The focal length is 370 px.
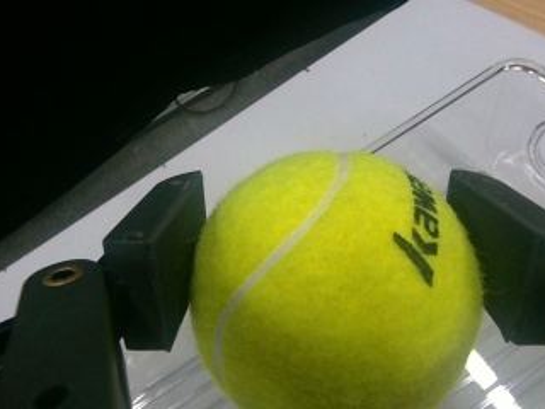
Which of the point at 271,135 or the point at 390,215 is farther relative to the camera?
the point at 271,135

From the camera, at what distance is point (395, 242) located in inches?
2.65

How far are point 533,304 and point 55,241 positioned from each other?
0.277 meters

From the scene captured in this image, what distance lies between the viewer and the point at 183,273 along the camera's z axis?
0.085 m

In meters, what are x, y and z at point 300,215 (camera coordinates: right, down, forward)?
(0.005, 0.002, 0.070)

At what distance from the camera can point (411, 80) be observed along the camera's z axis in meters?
0.246

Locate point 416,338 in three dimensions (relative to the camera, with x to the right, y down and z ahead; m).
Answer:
(0.026, 0.024, 0.064)

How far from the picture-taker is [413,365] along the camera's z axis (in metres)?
0.064

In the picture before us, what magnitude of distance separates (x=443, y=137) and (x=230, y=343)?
0.619 ft

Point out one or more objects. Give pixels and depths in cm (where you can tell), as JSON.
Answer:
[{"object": "clear tray", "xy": [537, 144]}, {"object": "yellow tennis ball", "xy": [334, 282], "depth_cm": 6.5}]

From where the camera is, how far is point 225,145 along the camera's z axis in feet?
0.861

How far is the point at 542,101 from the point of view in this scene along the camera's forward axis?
0.450 feet

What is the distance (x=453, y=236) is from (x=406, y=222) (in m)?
0.014

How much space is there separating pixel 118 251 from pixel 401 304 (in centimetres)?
5.2

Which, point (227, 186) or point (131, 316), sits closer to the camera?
point (131, 316)

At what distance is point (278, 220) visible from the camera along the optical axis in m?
0.071

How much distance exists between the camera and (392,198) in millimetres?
73
